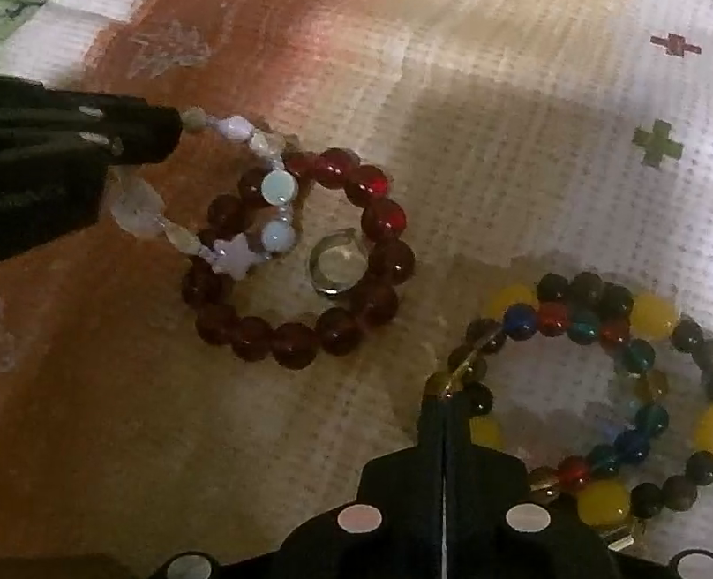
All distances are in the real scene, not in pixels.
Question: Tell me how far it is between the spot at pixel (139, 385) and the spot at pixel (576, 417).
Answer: ~13.2 cm

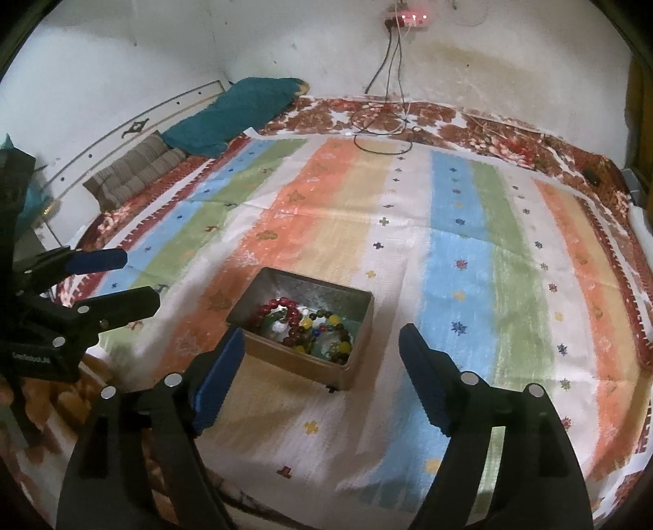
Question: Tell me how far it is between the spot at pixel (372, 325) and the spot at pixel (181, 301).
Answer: ~29.5 cm

